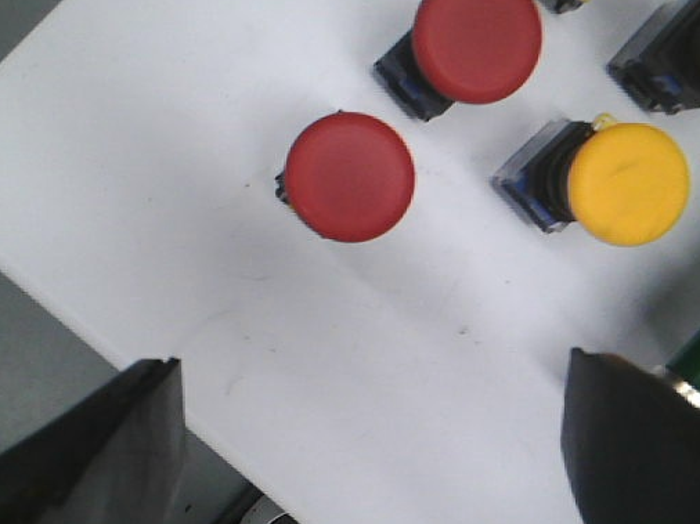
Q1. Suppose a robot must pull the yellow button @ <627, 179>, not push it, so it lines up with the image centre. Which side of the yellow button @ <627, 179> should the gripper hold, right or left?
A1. Left

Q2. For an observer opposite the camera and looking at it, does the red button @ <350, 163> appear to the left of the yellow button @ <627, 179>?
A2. No

